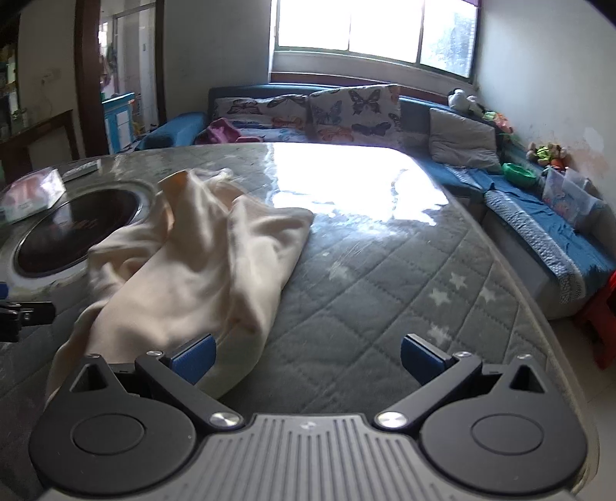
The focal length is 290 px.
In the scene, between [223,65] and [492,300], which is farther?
[223,65]

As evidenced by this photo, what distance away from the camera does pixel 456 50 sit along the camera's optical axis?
202.9 cm

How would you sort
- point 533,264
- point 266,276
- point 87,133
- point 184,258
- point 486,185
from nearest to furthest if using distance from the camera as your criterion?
point 266,276 < point 184,258 < point 533,264 < point 486,185 < point 87,133

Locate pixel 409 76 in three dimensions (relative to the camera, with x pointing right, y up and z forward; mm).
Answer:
(965, 1812, 2161)

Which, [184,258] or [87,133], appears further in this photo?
[87,133]

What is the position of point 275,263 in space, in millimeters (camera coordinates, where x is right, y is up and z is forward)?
(-28, 3, 246)

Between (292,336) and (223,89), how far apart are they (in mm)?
1971

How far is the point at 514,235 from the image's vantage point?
1205mm

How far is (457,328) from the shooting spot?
0.733ft

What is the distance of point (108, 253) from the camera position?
20.6 cm

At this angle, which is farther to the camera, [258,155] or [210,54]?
[210,54]

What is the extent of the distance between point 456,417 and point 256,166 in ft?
1.623

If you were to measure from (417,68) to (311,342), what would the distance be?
2.924 metres

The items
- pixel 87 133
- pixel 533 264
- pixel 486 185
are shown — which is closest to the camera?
pixel 533 264

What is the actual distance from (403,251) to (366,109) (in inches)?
67.16

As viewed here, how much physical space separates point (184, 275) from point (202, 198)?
3.54 inches

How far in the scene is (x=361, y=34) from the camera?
2010mm

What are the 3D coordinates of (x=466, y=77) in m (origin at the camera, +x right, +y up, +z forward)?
(1.687, 2.023, 2.198)

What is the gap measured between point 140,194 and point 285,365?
14.81 inches

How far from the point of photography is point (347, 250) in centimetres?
30.0

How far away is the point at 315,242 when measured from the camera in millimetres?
307

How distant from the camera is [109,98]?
226.6 cm

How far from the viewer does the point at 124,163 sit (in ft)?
1.677
